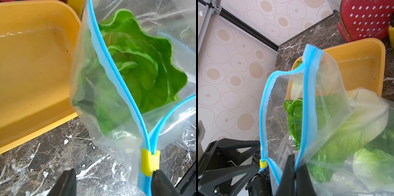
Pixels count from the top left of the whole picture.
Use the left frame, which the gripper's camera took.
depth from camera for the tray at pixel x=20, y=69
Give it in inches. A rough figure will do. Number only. 15
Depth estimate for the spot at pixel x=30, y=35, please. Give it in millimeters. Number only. 402
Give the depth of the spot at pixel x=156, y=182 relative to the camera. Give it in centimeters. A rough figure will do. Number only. 9
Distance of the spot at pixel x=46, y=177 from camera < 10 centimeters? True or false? false
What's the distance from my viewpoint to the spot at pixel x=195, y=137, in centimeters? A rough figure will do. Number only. 43
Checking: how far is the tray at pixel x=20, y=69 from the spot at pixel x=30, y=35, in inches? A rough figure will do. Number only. 3
